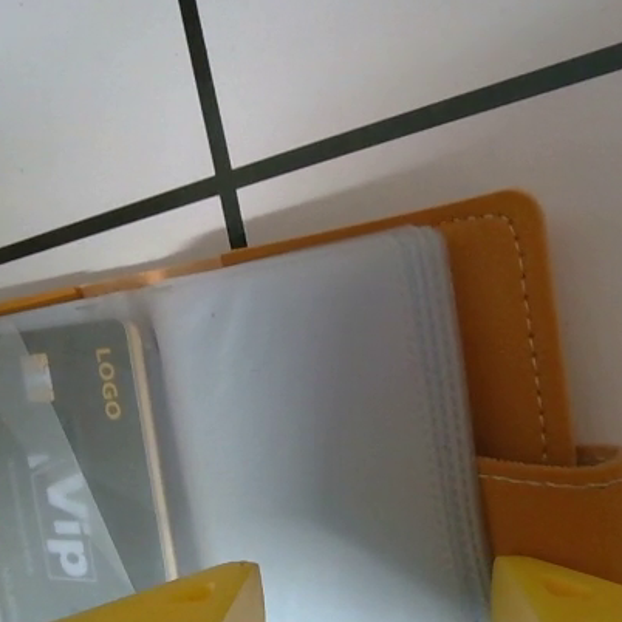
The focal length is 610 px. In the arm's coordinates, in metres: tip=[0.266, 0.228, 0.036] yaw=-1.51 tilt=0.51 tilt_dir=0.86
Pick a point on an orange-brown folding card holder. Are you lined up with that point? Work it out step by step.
Orange-brown folding card holder: pixel (560, 498)
Going straight down, the gripper lands at: (397, 566)
Gap right in the picture: about 0.027 m
Gap up in the picture: about 0.015 m
Picture right, in the arm's axes = (cos(yaw), sin(yaw)) = (cos(-1.51), sin(-1.51)) = (0.061, -0.998)
Picture up, in the arm's axes = (-sin(yaw), cos(yaw)) = (0.998, 0.061)
Move = gap right * picture right + gap up * picture up = 0.027 * (0.061, -0.998) + 0.015 * (0.998, 0.061) = (0.017, -0.026) m
Target = tip + move = (0.266, 0.228) + (0.017, -0.026) = (0.283, 0.202) m
Distance to move = sqrt(0.017^2 + (-0.026)^2) = 0.031 m
Lined up (within 0.02 m)? 0.031 >= 0.02, so no
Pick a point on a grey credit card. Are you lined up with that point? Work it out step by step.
Grey credit card: pixel (65, 506)
Going straight down, the gripper lands at: (397, 566)
Gap right in the picture: about -0.079 m
Gap up in the picture: about 0.000 m
Picture right, in the arm's axes = (cos(yaw), sin(yaw)) = (cos(-1.51), sin(-1.51)) = (0.061, -0.998)
Picture up, in the arm's axes = (-sin(yaw), cos(yaw)) = (0.998, 0.061)
Move = gap right * picture right + gap up * picture up = -0.079 * (0.061, -0.998) + 0.000 * (0.998, 0.061) = (-0.005, 0.079) m
Target = tip + move = (0.266, 0.228) + (-0.005, 0.079) = (0.261, 0.307) m
Distance to move = sqrt((-0.005)^2 + 0.079^2) = 0.079 m
Lined up (within 0.02 m)? 0.079 >= 0.02, so no
